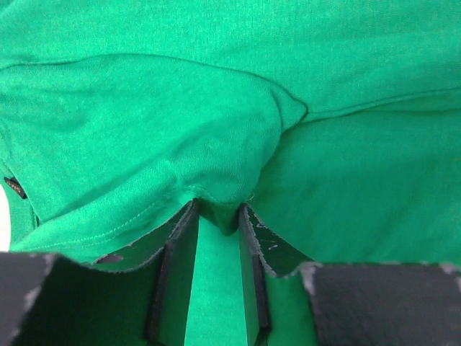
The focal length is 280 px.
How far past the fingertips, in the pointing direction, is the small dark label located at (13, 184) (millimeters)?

Approx. 34 mm.

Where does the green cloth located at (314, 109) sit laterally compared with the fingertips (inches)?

Right: 1.7 in.

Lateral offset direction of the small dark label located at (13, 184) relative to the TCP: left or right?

Left.

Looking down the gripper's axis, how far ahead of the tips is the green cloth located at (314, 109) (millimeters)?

Approx. 19 mm.

